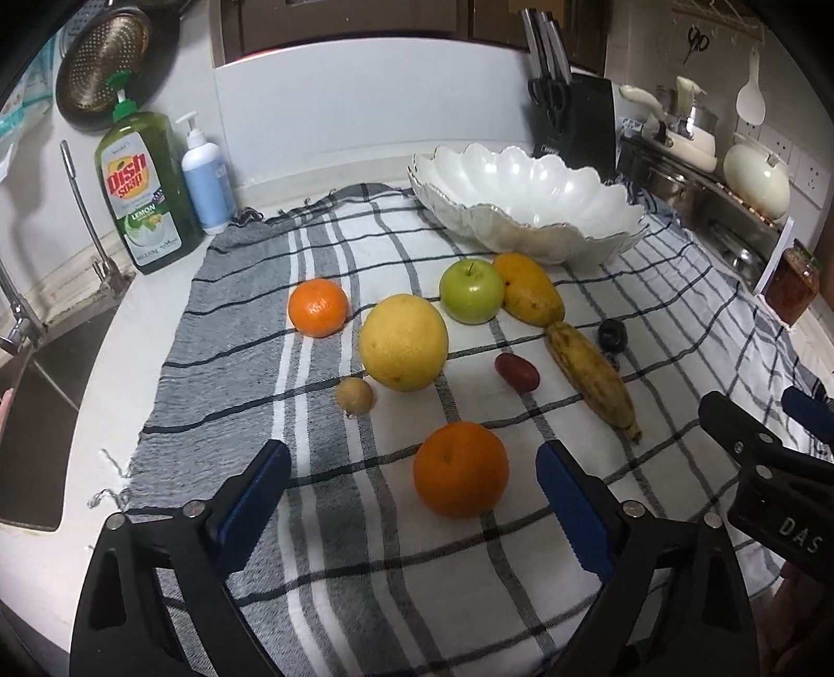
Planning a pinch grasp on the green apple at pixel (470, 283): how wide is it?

approx. 0.047 m

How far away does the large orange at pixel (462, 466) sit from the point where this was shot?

approx. 0.136 m

